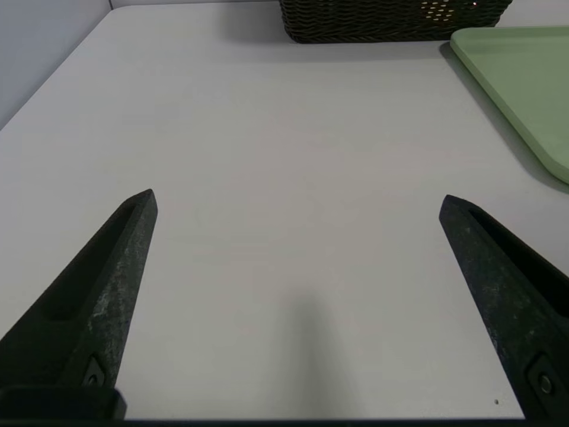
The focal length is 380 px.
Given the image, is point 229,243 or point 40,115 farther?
point 40,115

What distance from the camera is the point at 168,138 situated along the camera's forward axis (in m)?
0.311

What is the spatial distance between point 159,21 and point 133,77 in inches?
6.66

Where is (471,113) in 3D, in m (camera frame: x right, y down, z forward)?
(0.158, -0.085, 0.330)

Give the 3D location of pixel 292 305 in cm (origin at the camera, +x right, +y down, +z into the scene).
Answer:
(0.4, 4.9, 20.4)

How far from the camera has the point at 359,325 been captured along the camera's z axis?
196mm

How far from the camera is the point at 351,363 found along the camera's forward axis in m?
0.182

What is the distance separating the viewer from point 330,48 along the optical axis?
1.398 ft

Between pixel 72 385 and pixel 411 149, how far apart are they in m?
0.280

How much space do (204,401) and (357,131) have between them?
0.230m

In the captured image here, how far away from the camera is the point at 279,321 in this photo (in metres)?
0.197

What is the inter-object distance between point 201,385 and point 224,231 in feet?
0.308

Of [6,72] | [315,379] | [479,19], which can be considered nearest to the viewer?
[315,379]

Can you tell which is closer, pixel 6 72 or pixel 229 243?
pixel 229 243

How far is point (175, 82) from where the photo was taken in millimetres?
379

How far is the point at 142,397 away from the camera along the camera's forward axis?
0.558 ft

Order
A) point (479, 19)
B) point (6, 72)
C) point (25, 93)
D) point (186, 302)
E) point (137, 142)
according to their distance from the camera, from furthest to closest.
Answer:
1. point (479, 19)
2. point (25, 93)
3. point (6, 72)
4. point (137, 142)
5. point (186, 302)

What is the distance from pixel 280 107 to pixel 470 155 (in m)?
0.160

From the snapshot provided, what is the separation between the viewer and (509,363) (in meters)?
0.089

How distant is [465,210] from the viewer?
0.360 ft

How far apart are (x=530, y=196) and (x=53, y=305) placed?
0.928 feet

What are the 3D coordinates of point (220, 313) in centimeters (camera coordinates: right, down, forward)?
(-3.4, 5.2, 20.0)

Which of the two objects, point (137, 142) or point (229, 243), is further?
point (137, 142)
